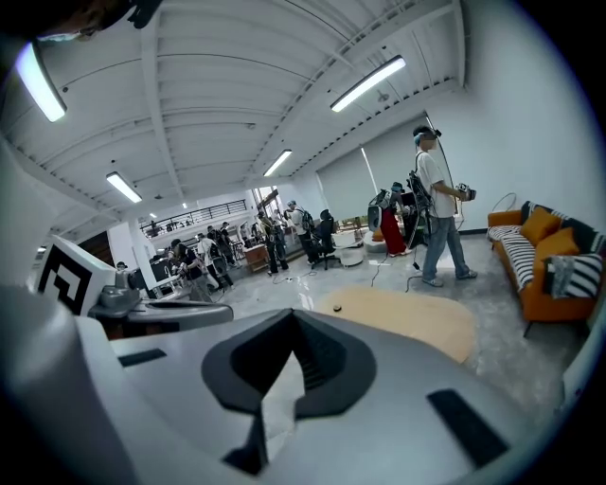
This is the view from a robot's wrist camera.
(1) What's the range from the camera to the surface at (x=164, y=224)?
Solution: From the viewpoint of this photo, the surface at (x=164, y=224) is 521cm away.
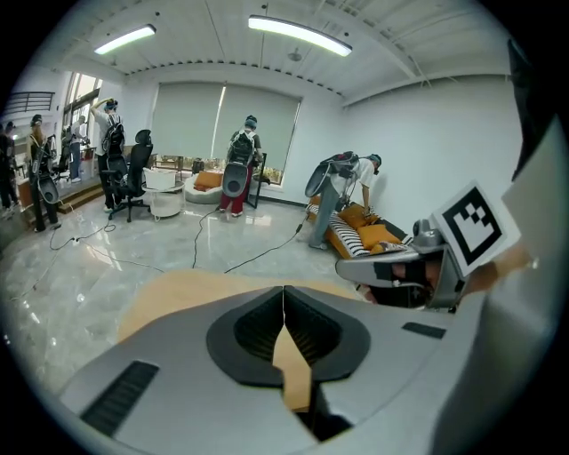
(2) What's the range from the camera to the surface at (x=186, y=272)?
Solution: From the viewpoint of this photo, the surface at (x=186, y=272) is 49cm away.
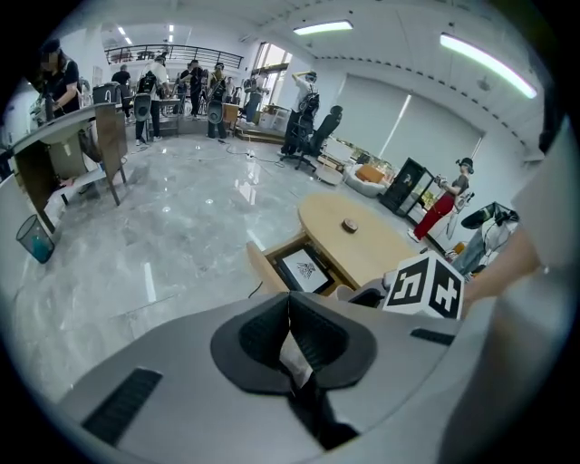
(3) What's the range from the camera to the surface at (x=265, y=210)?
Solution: From the viewpoint of this photo, the surface at (x=265, y=210) is 113cm away.
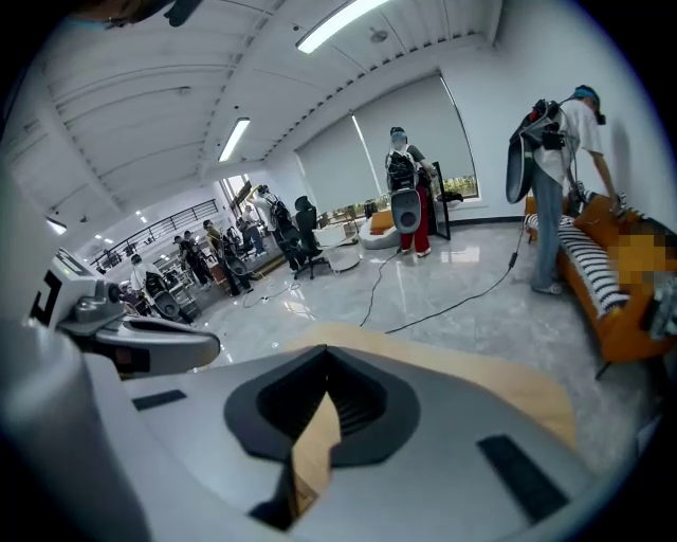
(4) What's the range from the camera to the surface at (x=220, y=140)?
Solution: From the viewpoint of this photo, the surface at (x=220, y=140) is 201cm away.
